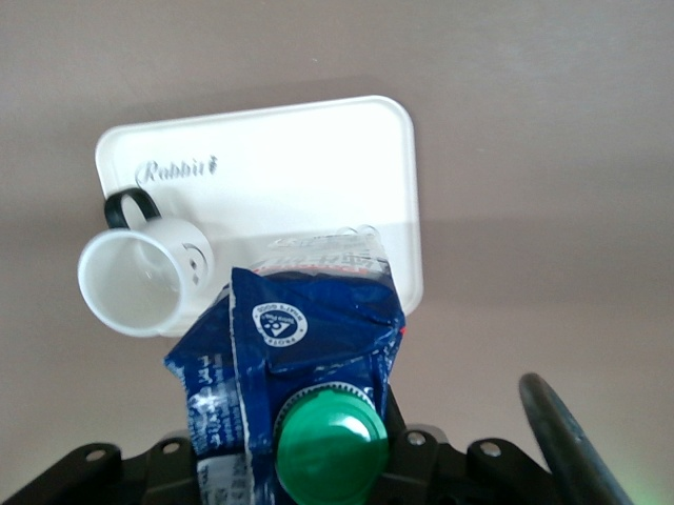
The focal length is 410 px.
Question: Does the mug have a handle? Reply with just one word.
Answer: Yes

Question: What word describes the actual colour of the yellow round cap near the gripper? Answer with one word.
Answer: Green

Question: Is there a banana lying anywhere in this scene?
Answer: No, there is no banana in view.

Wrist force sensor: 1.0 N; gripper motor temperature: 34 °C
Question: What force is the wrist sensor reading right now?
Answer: 1.0 N

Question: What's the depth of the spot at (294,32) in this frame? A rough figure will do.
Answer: approximately 36 cm

